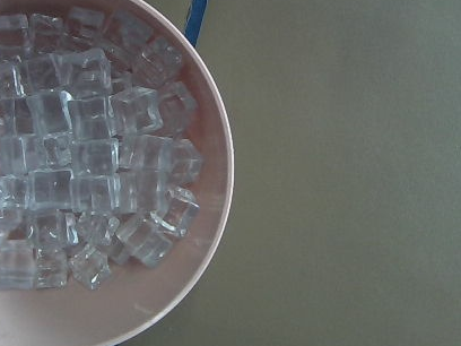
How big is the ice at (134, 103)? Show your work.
True span ~ 2.6 cm
Endpoints: (132, 88), (139, 132)
Apparent span = sqrt((139 - 132)**2 + (132 - 88)**2) = 45 px
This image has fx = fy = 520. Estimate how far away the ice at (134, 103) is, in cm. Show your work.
Depth = focal length * true span / apparent span = 520 * 2.6 / 45 = 30.0 cm
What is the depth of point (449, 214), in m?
0.367
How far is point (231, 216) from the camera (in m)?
0.366
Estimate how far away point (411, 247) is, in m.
0.368
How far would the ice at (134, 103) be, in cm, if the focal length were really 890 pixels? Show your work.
Depth = focal length * true span / apparent span = 890 * 2.6 / 45 = 51.4 cm
